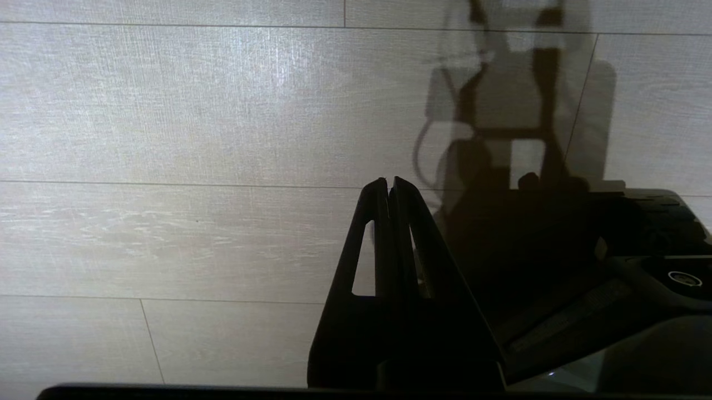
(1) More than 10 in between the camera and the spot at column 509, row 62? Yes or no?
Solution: Yes
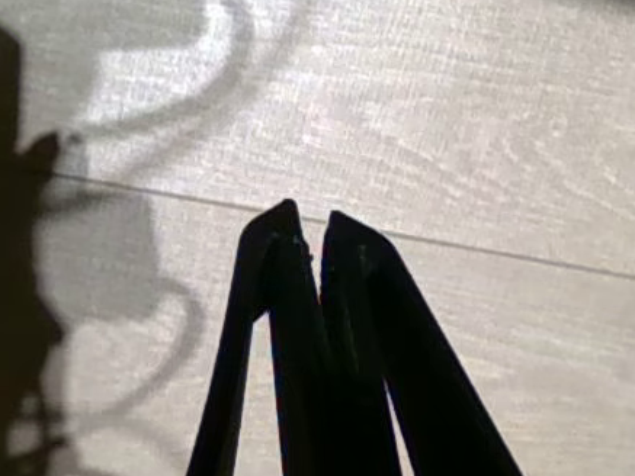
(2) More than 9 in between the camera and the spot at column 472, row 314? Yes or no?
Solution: Yes
